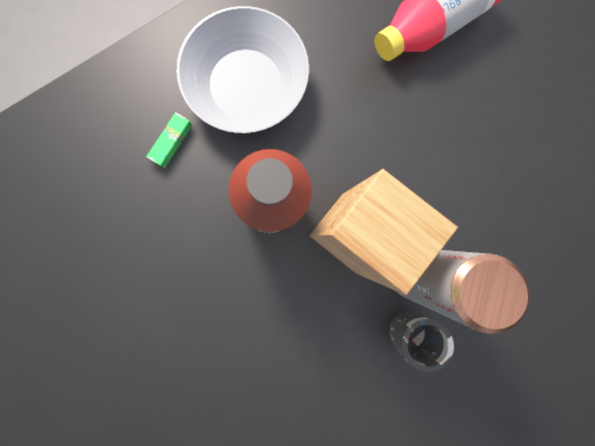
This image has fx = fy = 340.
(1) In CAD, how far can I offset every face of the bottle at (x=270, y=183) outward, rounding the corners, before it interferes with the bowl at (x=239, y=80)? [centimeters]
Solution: 4
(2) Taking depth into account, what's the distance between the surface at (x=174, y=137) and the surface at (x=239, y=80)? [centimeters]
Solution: 10
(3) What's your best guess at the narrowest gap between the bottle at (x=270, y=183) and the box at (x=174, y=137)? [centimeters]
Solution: 9
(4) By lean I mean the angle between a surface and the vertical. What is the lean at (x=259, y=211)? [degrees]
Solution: 34
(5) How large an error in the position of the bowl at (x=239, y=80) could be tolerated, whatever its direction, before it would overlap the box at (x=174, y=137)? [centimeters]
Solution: 2
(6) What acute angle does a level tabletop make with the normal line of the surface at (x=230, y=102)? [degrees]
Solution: 90
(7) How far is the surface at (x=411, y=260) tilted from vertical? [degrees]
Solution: 90
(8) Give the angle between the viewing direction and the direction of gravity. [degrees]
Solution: 5
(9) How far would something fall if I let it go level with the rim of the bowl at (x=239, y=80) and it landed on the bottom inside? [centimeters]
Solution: 3
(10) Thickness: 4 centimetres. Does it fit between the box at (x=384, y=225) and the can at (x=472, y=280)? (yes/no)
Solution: No
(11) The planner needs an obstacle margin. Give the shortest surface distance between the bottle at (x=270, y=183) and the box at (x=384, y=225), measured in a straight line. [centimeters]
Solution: 2
